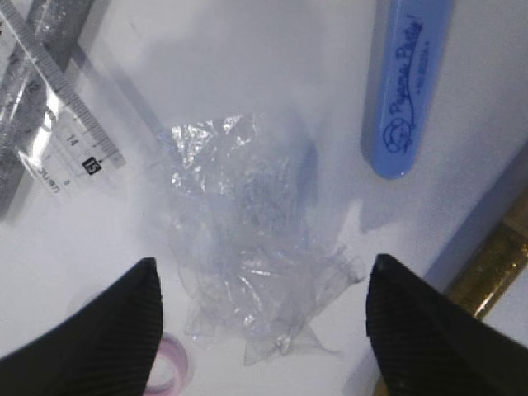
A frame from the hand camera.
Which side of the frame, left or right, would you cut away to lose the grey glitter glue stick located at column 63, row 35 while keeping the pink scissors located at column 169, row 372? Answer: left
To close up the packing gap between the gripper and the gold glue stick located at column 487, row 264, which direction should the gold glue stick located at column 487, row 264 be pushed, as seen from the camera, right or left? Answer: left
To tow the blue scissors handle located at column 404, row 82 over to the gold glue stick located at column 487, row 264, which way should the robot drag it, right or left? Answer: right
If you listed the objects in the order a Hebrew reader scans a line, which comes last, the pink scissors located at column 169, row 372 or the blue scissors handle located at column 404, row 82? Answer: the pink scissors
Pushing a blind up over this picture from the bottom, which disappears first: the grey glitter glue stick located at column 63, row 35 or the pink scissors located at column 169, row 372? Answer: the pink scissors
